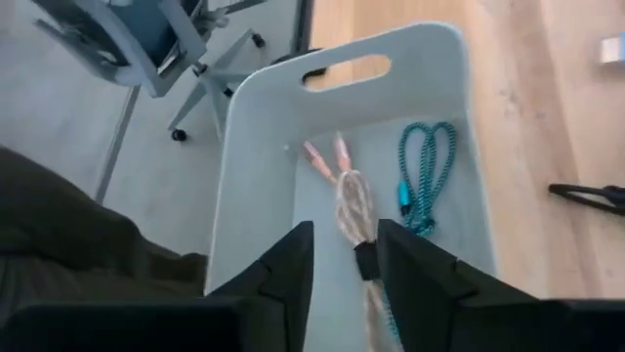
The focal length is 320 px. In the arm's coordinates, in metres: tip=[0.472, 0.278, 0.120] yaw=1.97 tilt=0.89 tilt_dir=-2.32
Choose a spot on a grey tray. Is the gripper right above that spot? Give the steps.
Grey tray: at (256, 147)
Spot straight below the gripper: (407, 271)
Gap right in the picture: about -0.077 m
Gap up in the picture: about 0.078 m
Picture right, in the arm's axes = (cos(yaw), sin(yaw)) = (cos(1.97), sin(1.97)) = (-0.389, 0.921)
Picture up, in the arm's axes = (-sin(yaw), cos(yaw)) = (-0.921, -0.389)
Move = gap right * picture right + gap up * picture up = -0.077 * (-0.389, 0.921) + 0.078 * (-0.921, -0.389) = (-0.042, -0.101) m
Target = tip + move = (0.472, 0.278) + (-0.042, -0.101) = (0.430, 0.177) m
Distance to move = sqrt((-0.042)^2 + (-0.101)^2) = 0.109 m
Lined up (within 0.02 m)? 0.109 >= 0.02, so no
